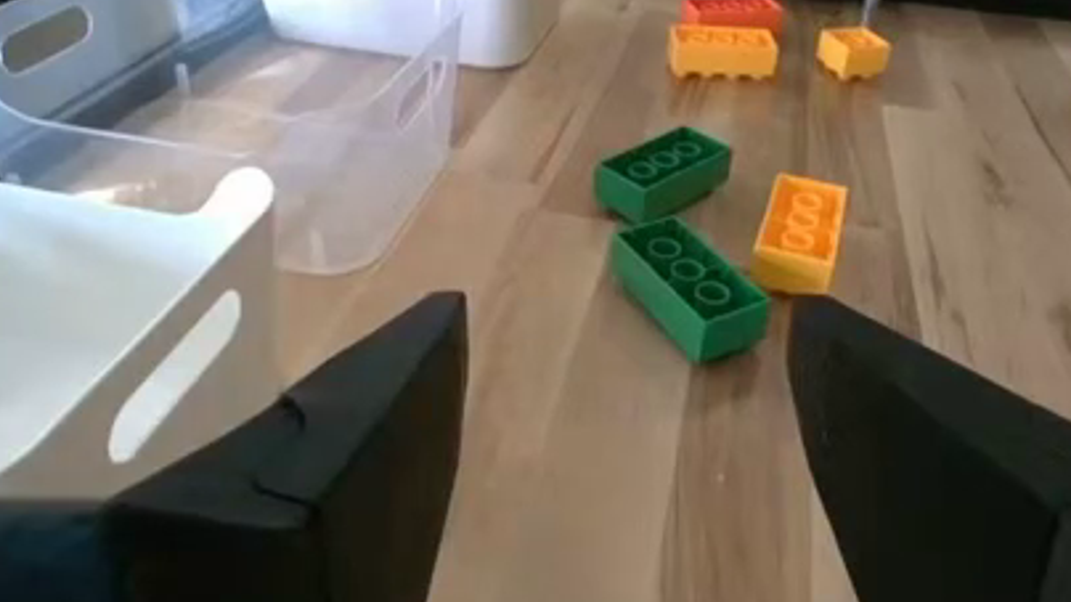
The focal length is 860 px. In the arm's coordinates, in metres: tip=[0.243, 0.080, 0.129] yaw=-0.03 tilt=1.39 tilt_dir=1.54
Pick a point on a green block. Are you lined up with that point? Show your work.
Green block: pixel (709, 308)
Where the gripper would land if lowered straight down: below the picture
Offset right in the picture: about 0.046 m
Offset up in the picture: about 0.166 m
Picture right, in the arm's axes = (cos(yaw), sin(yaw)) = (cos(-0.03), sin(-0.03)) = (1.000, -0.030)
Picture up, in the arm's axes = (-sin(yaw), cos(yaw)) = (0.030, 1.000)
Move = offset right * picture right + offset up * picture up = 0.046 * (1.000, -0.030) + 0.166 * (0.030, 1.000) = (0.051, 0.165) m
Goal = tip + move = (0.243, 0.080) + (0.051, 0.165) = (0.294, 0.245) m
Length of the move = sqrt(0.051^2 + 0.165^2) = 0.173 m
Lined up (within 0.02 m)? 0.173 >= 0.02, so no
